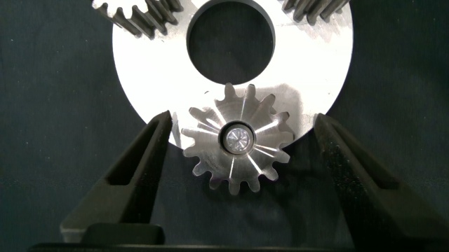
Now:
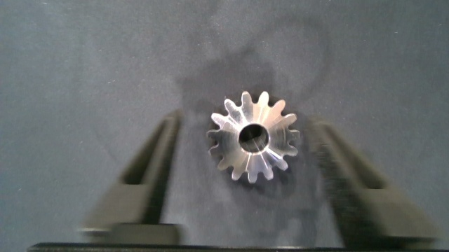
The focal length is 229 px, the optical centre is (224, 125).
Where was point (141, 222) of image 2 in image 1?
on the gripper
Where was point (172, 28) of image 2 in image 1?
out of view
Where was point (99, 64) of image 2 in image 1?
out of view
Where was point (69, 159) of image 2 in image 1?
out of view
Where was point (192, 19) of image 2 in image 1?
out of view
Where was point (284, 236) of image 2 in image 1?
out of view
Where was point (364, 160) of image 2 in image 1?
on the gripper
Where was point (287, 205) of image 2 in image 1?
out of view
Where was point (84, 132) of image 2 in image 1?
out of view
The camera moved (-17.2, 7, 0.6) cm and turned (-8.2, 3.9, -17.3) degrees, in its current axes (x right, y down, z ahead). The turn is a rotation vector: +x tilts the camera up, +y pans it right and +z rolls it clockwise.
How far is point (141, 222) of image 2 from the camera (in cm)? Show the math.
In image 1: it moves with the camera, so can't triangulate
Estimated depth ~ 6.7 cm
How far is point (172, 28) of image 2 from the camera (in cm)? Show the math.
In image 1: out of view, so can't triangulate
Estimated depth ~ 13.7 cm
